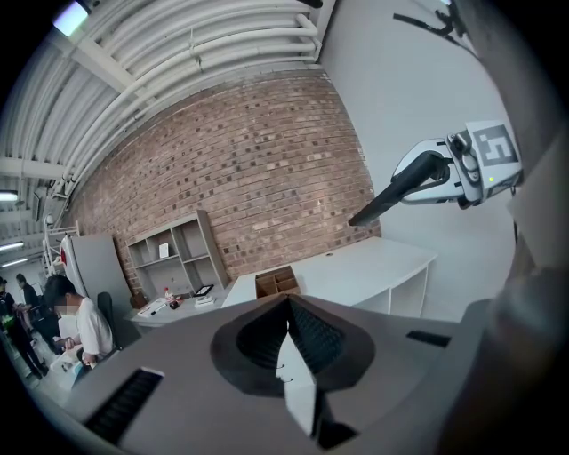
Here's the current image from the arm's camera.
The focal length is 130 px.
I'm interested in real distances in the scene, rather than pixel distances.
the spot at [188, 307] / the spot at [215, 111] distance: 61 in
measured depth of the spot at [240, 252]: 39 in
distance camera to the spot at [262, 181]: 38 in
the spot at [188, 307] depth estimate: 27 in
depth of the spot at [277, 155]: 37 in
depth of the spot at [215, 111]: 34 in
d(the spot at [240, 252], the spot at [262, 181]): 22 in
